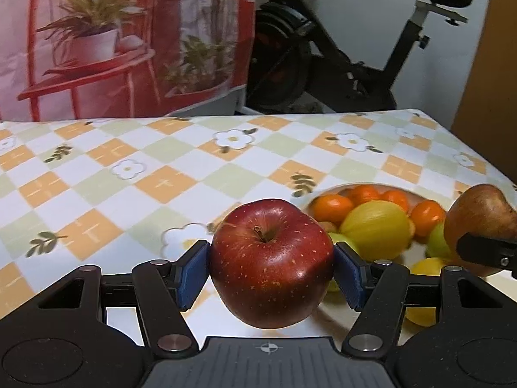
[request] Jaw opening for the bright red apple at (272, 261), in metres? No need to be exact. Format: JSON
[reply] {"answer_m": 0.06}
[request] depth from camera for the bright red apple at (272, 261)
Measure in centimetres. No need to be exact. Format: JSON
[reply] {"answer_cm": 13}
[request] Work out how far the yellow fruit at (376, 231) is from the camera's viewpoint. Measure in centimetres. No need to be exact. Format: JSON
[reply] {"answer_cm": 26}
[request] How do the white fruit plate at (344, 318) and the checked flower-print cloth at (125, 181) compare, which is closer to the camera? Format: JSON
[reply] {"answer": "white fruit plate"}
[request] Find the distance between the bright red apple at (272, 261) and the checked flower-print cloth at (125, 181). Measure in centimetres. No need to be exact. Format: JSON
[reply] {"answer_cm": 29}
